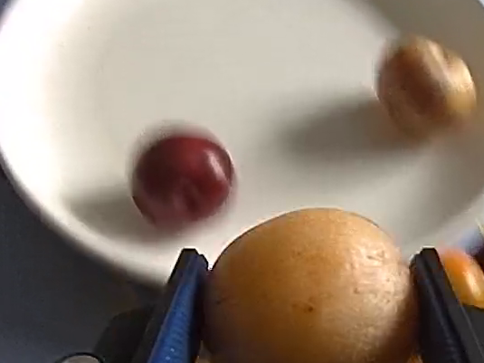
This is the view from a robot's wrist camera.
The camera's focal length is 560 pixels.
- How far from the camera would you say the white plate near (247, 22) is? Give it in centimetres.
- around 30.2 centimetres
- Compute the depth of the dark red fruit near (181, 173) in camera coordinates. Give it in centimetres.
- around 19.3 centimetres
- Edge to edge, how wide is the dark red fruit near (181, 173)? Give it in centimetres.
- around 3.9 centimetres
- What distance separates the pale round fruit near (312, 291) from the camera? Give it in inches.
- around 4.0 inches
